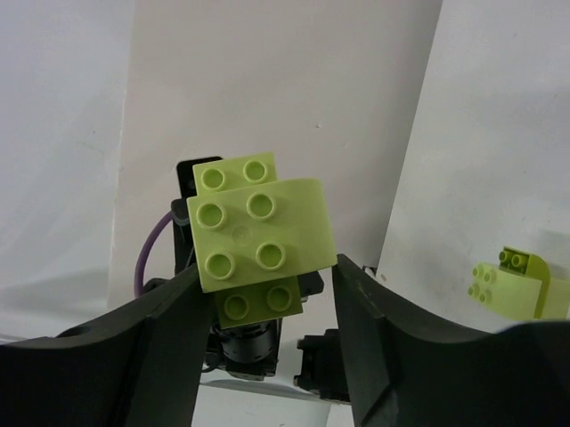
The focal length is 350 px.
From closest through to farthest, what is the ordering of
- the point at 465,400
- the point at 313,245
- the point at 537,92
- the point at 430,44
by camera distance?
1. the point at 465,400
2. the point at 313,245
3. the point at 537,92
4. the point at 430,44

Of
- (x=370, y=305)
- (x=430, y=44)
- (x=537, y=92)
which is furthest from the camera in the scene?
(x=430, y=44)

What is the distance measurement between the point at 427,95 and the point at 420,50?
0.495 feet

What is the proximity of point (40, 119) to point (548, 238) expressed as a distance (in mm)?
877

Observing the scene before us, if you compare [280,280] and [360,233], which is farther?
[360,233]

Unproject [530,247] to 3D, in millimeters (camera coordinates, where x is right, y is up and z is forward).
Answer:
(211, -28, 302)

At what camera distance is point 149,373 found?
3.07 inches

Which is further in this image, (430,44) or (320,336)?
(430,44)

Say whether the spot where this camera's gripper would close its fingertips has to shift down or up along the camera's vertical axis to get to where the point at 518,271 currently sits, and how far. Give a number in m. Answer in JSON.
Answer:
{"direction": "down", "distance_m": 0.023}

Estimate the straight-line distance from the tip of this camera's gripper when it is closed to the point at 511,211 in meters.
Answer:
0.289

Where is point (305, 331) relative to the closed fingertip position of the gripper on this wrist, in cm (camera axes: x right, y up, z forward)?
(4.8, -25.0, 67.1)

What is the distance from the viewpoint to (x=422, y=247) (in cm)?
51.5

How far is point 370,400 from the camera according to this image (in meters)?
0.084

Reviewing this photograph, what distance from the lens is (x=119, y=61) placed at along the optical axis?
2.309 feet

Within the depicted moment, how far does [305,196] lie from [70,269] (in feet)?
2.770

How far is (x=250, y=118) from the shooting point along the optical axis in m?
0.692

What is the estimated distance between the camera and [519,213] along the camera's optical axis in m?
0.323

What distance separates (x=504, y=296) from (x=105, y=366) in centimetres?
26.8

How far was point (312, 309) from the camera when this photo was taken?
809 mm

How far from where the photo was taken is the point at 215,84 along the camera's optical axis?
0.676 m

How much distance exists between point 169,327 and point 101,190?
76.7 centimetres

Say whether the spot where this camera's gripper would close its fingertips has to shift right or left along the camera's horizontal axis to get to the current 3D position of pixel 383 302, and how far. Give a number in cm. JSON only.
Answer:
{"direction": "right", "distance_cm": 3.0}

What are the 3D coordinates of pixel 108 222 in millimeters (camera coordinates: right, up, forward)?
(-394, -15, 772)

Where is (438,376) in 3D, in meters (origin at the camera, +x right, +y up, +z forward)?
(0.022, -0.023, 0.051)

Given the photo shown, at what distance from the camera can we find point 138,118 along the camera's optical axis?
677mm

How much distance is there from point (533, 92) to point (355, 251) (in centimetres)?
48.4

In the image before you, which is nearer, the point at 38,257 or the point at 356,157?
the point at 356,157
